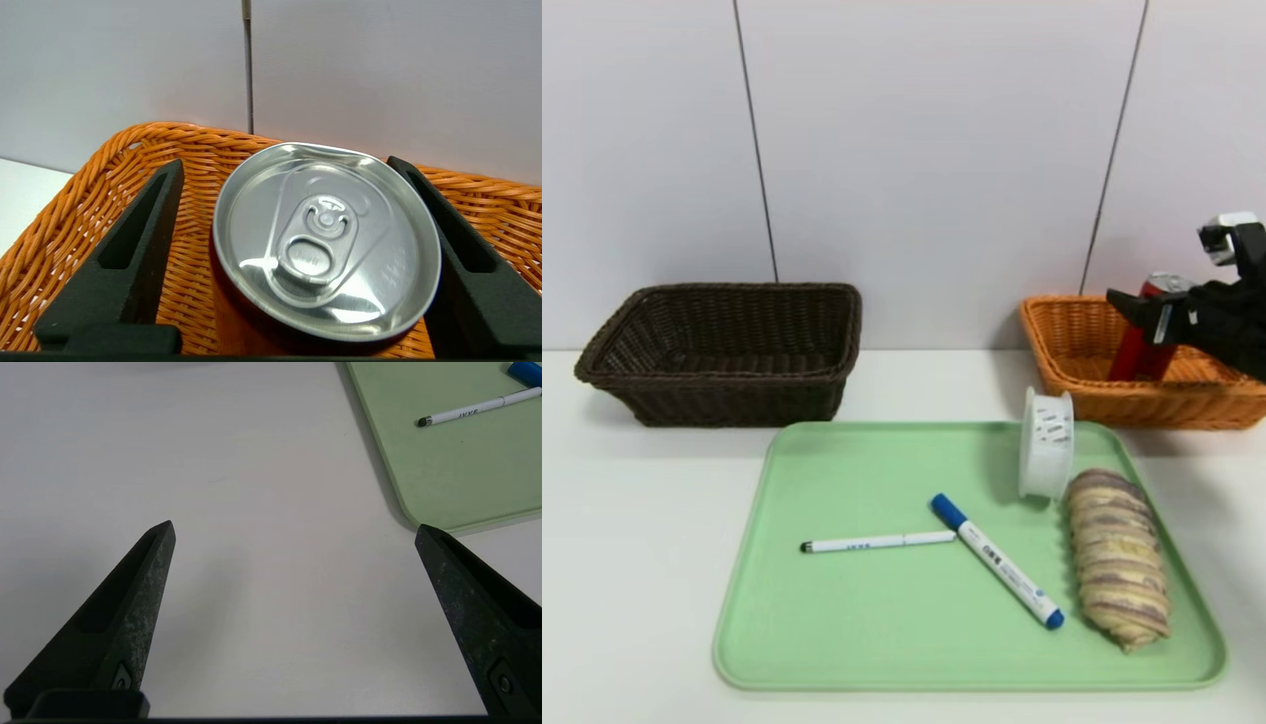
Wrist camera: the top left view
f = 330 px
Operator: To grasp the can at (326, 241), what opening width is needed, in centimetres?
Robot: 5.4 centimetres
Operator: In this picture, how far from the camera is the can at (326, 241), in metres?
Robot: 0.079 metres
